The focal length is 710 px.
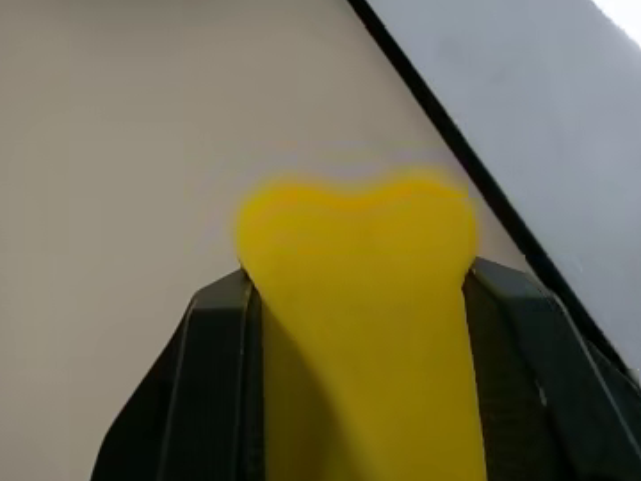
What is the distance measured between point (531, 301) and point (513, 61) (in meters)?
0.114

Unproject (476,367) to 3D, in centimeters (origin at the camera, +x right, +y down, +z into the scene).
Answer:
(1.9, 1.6, 8.8)

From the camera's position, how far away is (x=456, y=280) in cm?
9.2

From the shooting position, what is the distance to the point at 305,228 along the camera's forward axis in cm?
9.4

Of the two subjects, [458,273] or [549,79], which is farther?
[549,79]

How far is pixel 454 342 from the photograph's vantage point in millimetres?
89

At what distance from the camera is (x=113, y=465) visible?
6.4cm

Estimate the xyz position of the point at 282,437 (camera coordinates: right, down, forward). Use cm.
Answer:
(-0.5, 2.3, 8.4)

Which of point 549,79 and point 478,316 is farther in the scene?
point 549,79

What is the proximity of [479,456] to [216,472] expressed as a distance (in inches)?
1.45

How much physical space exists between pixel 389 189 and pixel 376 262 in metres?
0.011

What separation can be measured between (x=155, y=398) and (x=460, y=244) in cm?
4.5

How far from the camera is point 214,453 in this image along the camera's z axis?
0.063 m

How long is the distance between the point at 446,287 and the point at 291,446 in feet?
0.092

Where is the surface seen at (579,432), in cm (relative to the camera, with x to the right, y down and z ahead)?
(2.3, 1.7, 6.5)

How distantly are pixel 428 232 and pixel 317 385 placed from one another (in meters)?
0.025

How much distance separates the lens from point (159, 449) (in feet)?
0.213

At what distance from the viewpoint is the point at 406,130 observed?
20.4 cm

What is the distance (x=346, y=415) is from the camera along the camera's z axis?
0.281 ft

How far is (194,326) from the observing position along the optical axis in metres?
0.081
